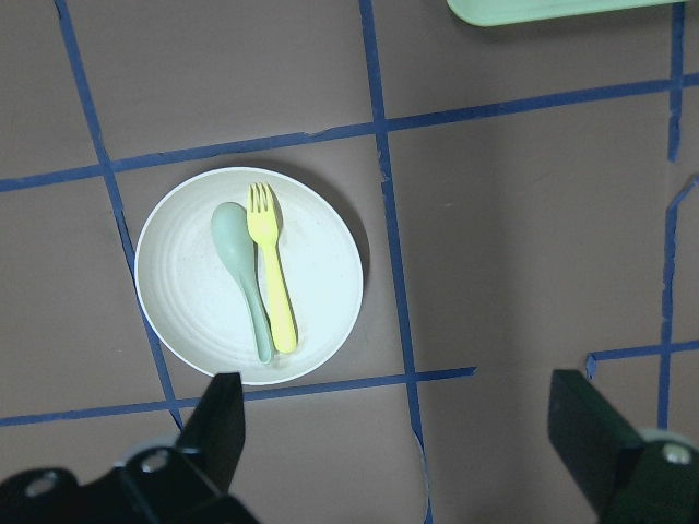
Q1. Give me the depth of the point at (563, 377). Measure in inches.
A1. Looks like 5.4 inches.

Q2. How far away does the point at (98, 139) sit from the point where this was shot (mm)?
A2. It's about 430 millimeters away.

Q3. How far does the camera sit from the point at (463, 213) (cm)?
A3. That's 43.9 centimeters.

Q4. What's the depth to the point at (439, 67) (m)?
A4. Close to 0.405 meters.

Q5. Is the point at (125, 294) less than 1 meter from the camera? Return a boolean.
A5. true

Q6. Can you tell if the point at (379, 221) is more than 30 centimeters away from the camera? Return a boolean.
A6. true

